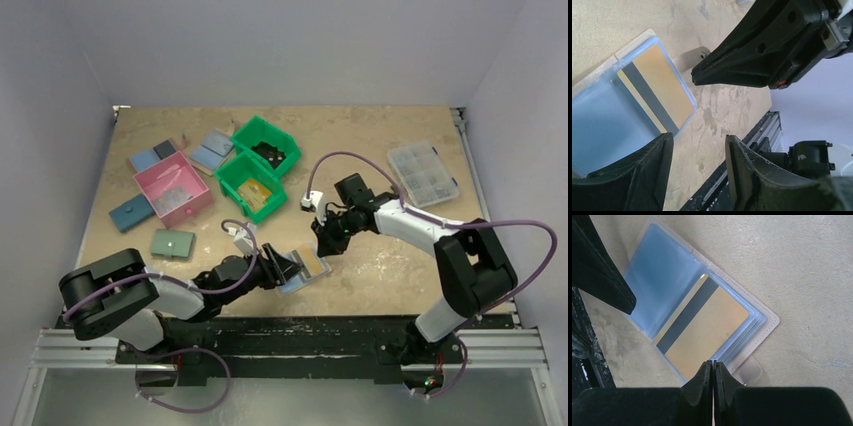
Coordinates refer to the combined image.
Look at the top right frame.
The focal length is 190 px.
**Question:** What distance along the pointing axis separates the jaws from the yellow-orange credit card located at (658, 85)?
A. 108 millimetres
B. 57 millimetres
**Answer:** B.

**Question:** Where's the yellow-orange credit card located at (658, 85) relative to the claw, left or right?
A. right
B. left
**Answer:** B.

